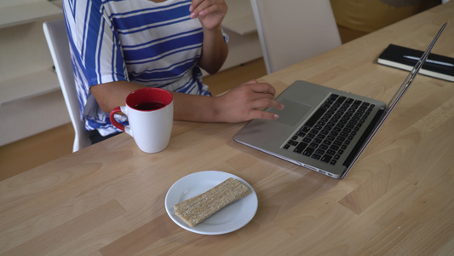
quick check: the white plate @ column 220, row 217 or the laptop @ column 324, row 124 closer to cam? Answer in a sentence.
For the white plate @ column 220, row 217 versus the laptop @ column 324, row 124, closer to the camera is the white plate.
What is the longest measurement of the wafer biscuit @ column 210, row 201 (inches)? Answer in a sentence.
Taking its longest dimension, the wafer biscuit @ column 210, row 201 measures about 4.4 inches.
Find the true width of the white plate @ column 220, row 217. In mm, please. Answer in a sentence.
The white plate @ column 220, row 217 has a width of 142 millimeters.
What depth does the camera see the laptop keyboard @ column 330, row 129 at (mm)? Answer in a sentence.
The distance between the lens and the laptop keyboard @ column 330, row 129 is 1145 millimeters.
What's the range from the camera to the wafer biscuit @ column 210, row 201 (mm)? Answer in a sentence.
The z-distance from the camera to the wafer biscuit @ column 210, row 201 is 973 millimeters.
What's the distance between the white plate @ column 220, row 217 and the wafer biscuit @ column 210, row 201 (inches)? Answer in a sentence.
From the white plate @ column 220, row 217 to the wafer biscuit @ column 210, row 201 it is 1.1 inches.
